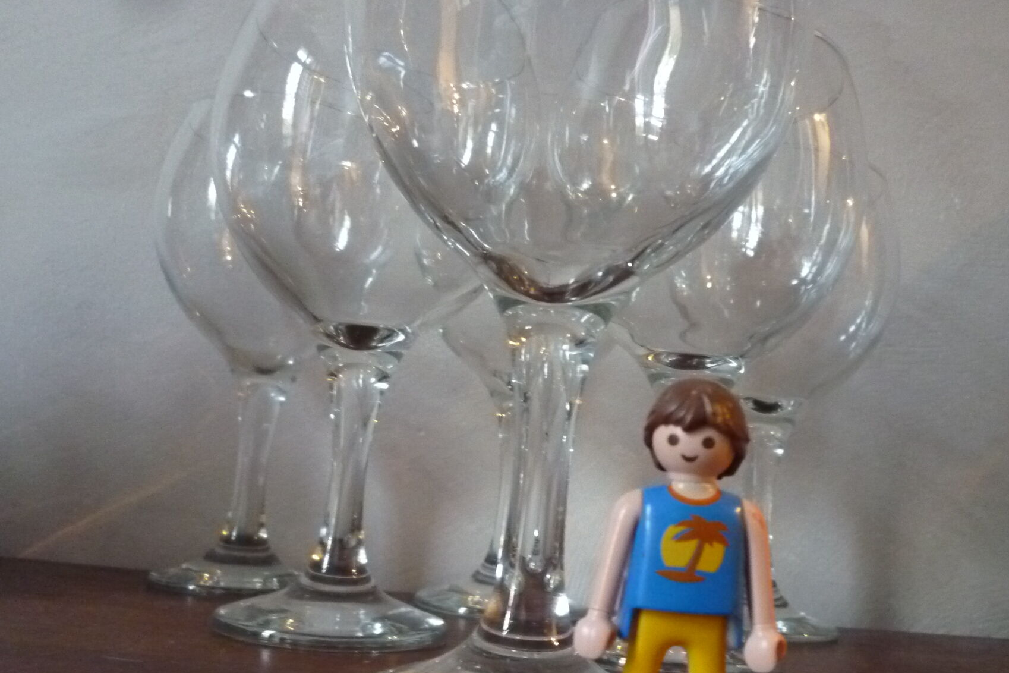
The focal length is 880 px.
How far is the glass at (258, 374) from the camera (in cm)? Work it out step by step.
Edge pixels: (208, 102), (196, 595)
True size ≈ 22.0 cm
Size in the image = √((208 − 196)² + (595 − 102)²) = 493 px
Distance from the camera = focal length × true size ÷ size in the image = 880 × 22.0 ÷ 493 = 39.3 cm
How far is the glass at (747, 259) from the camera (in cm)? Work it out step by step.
Edge pixels: (855, 99), (654, 388)
True size ≈ 11.9 cm
Size in the image = √((855 − 654)² + (388 − 99)²) = 352 px
Distance from the camera = focal length × true size ÷ size in the image = 880 × 11.9 ÷ 352 = 29.8 cm
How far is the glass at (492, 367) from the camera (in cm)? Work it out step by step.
Edge pixels: (487, 296), (456, 616)
True size ≈ 14.5 cm
Size in the image = √((487 − 456)² + (616 − 296)²) = 321 px
Distance from the camera = focal length × true size ÷ size in the image = 880 × 14.5 ÷ 321 = 39.8 cm
